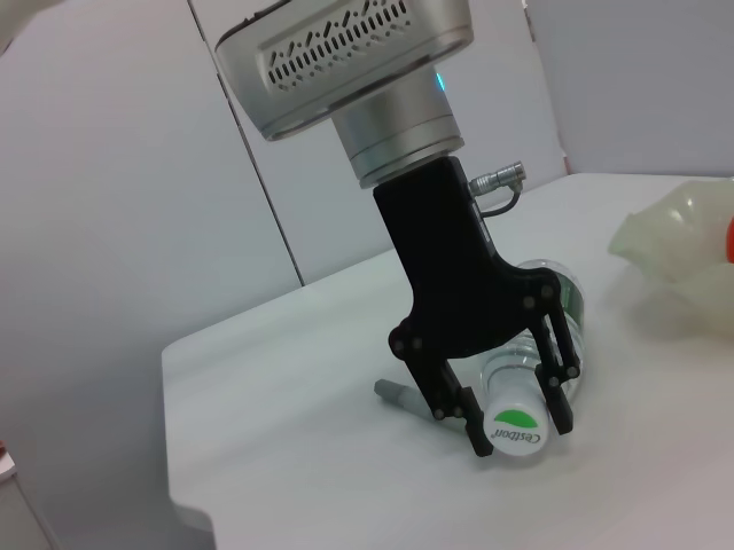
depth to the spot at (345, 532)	36.4 centimeters
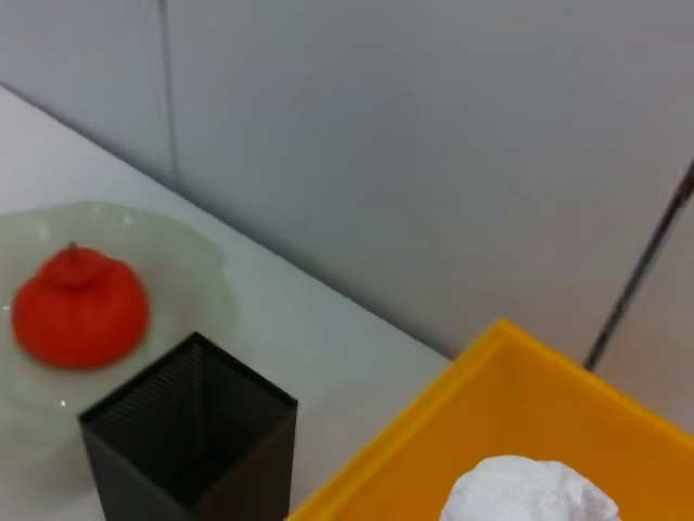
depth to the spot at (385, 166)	45.7 centimeters
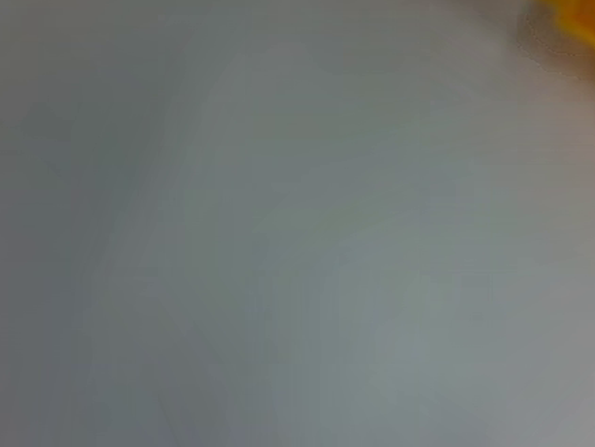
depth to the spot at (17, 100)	27.1 centimeters
